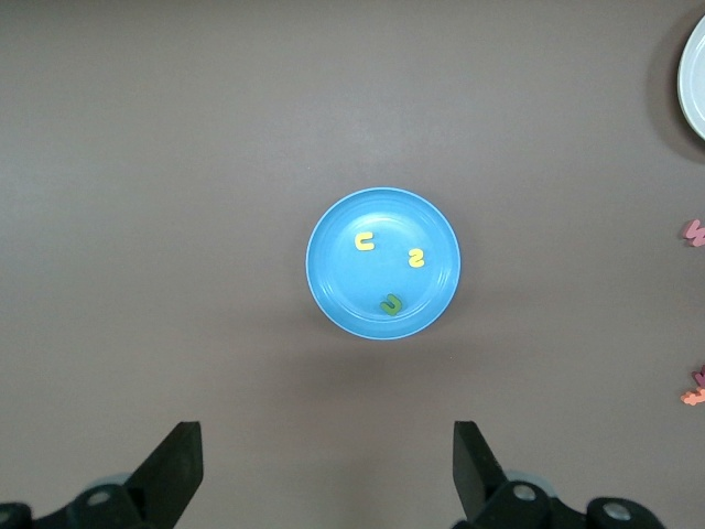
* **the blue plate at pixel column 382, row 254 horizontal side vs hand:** right
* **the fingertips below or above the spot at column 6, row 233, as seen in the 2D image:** below
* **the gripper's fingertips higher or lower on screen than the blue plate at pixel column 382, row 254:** lower
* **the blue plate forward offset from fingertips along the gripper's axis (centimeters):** 40.6
